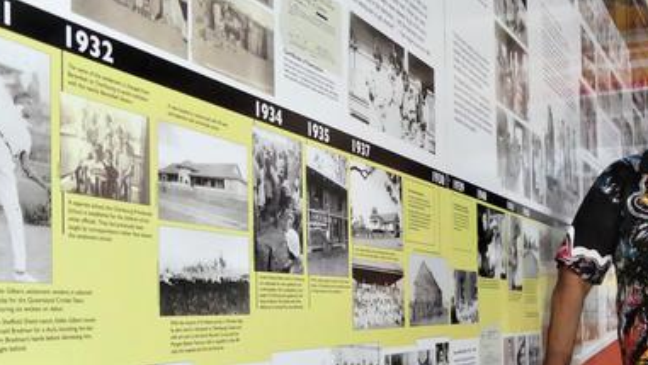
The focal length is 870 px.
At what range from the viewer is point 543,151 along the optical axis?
2389mm

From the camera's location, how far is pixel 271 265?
98 cm

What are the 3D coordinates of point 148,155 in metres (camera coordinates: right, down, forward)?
(-0.16, -0.02, 0.78)

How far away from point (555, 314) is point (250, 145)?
1333 mm

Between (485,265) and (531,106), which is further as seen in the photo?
(531,106)

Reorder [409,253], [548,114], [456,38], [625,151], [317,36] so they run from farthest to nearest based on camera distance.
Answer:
1. [625,151]
2. [548,114]
3. [456,38]
4. [409,253]
5. [317,36]

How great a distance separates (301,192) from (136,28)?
35cm

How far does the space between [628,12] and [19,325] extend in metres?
4.09

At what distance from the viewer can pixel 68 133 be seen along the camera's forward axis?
0.70 meters

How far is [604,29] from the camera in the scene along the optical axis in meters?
3.55

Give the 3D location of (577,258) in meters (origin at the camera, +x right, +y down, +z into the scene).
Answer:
(0.60, 0.18, 2.03)

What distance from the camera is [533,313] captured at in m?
2.22

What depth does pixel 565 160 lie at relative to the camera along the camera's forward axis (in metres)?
2.69

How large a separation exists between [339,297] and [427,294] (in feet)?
1.19

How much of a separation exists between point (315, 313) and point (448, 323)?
556 mm

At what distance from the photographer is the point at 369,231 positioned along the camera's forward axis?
1.25 metres

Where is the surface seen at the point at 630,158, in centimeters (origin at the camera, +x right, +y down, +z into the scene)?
(74, -6, 208)

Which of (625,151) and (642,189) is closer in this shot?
(642,189)

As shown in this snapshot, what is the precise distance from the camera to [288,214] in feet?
3.34

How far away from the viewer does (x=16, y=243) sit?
2.10ft

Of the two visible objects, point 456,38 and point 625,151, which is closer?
point 456,38

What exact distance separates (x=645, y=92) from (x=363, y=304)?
4009 millimetres

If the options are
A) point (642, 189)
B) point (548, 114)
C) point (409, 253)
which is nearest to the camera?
point (409, 253)
